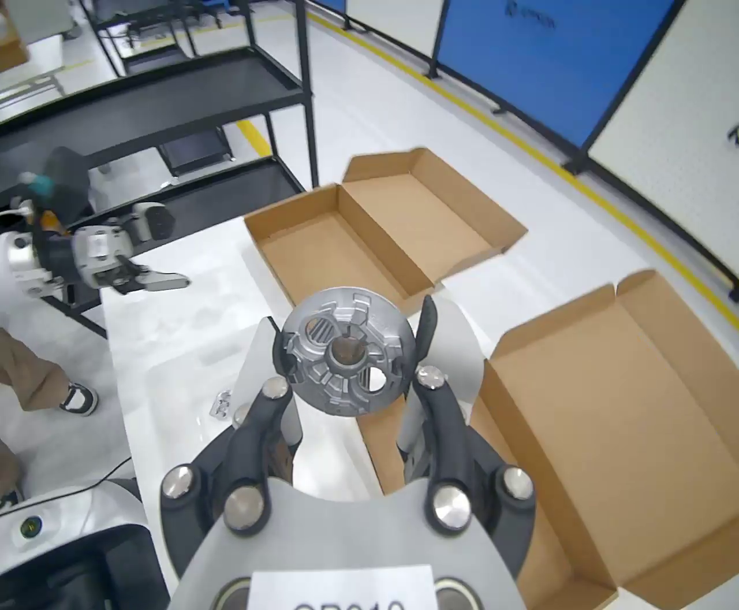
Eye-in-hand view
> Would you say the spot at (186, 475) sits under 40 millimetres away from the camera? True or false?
False.
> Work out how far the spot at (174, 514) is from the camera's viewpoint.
That's 61 millimetres.
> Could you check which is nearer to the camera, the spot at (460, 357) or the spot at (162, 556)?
Should be the spot at (460, 357).
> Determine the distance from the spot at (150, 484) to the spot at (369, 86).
Close to 2496 millimetres.
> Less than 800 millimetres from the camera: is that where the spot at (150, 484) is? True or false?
True.
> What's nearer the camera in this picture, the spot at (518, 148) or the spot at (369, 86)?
Should be the spot at (518, 148).
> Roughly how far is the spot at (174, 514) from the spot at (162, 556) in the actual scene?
Looks like 418 millimetres.
